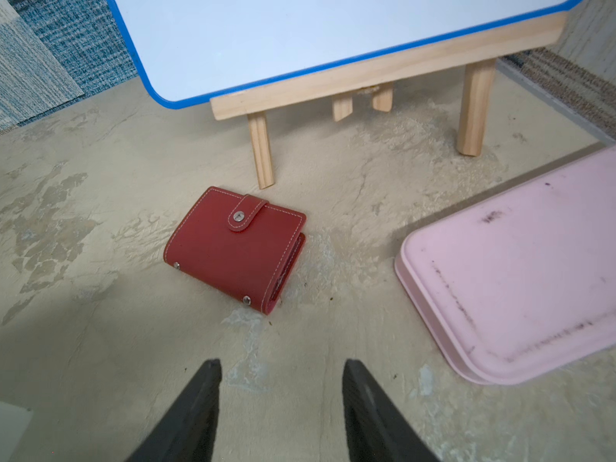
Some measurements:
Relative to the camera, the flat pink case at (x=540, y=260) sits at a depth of 16.5cm.
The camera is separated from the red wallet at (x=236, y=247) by 20.6cm.
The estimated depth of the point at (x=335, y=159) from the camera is 26.1cm.
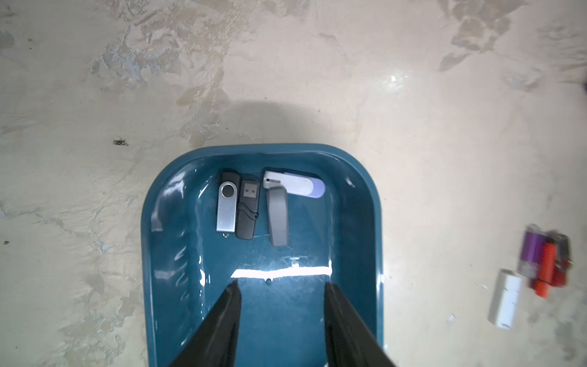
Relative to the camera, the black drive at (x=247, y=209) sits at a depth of 19.2cm.
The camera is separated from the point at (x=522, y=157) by 22.6cm.
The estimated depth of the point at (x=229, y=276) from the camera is 20.0cm.
